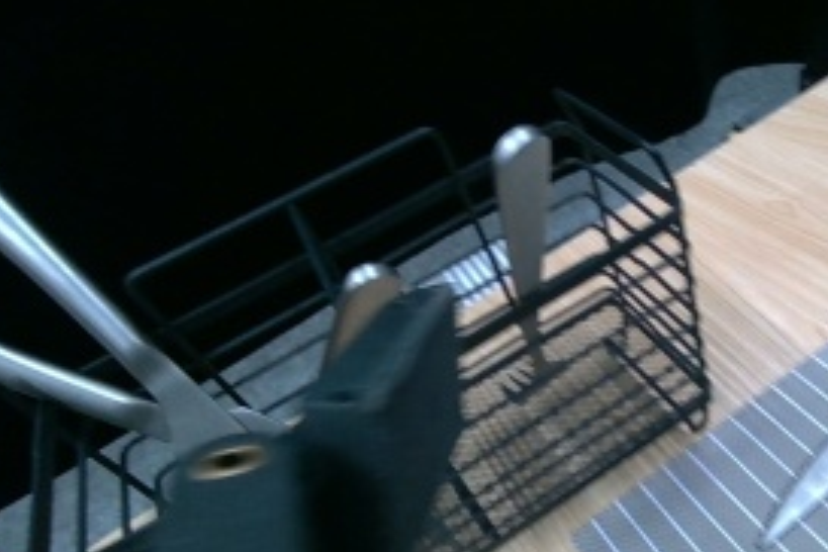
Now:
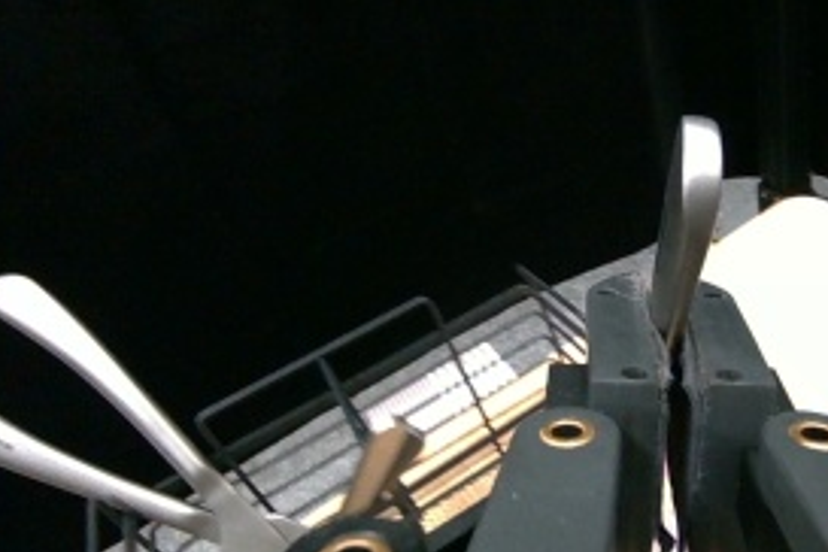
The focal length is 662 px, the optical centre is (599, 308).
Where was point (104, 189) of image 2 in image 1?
[74, 49]
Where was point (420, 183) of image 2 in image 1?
[430, 56]
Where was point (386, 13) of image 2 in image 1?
out of view
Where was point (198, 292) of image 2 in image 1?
[191, 173]
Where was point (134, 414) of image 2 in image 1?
[39, 270]
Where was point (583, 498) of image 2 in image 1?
on the gripper
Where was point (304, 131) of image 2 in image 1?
out of view
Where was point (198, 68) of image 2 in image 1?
out of view
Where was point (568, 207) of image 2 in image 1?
[593, 90]
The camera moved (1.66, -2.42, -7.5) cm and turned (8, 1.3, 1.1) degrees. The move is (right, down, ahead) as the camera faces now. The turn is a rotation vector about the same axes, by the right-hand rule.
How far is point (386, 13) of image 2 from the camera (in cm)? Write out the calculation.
In image 1: out of view, so can't triangulate
Depth by eye ≈ 94.1 cm
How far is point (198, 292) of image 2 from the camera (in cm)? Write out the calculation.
In image 1: (191, 173)
Lens distortion: small
With the camera's turn undone = (191, 173) rotated by (-8, -1.3, -1.1) degrees = (176, 274)
Disparity in x = 176 - 198 = -22 px
Pixels from centre = 176 - 599 = -423 px
Depth = (focal length * move right - pixels from centre * move ahead) / disparity = (662 * 1.66 - (-423) * (-7.5)) / (-22) = (1098.92 - 3172.5) / (-22) = -2073.58 / (-22) = 94.3 cm
